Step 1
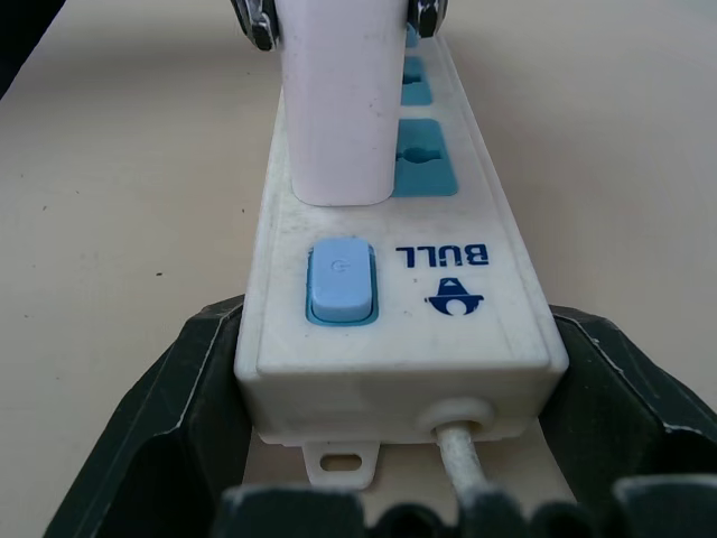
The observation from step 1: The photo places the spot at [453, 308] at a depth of 78 millimeters.
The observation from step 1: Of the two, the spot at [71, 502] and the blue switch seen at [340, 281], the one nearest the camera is the spot at [71, 502].
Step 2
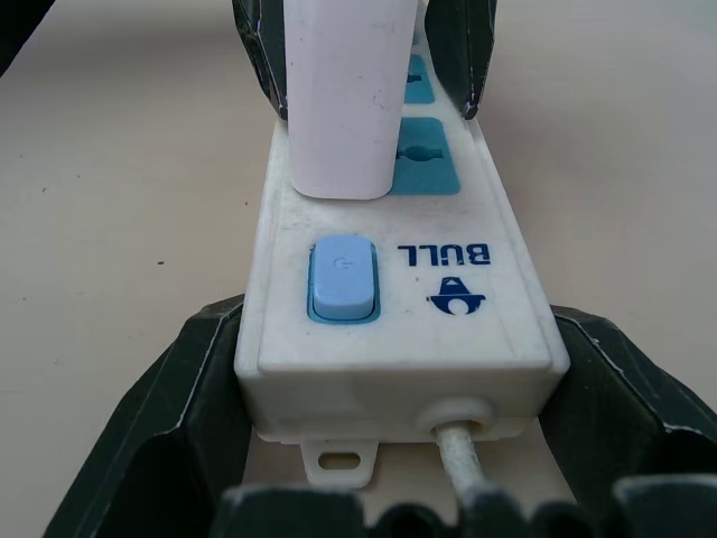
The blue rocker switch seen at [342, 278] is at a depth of 78 millimeters.
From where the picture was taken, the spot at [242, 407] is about 76 millimeters away.
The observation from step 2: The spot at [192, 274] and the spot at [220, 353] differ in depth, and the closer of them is the spot at [220, 353].
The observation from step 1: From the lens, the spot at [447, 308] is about 78 millimeters away.
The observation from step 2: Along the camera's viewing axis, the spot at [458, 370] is 70 millimeters out.
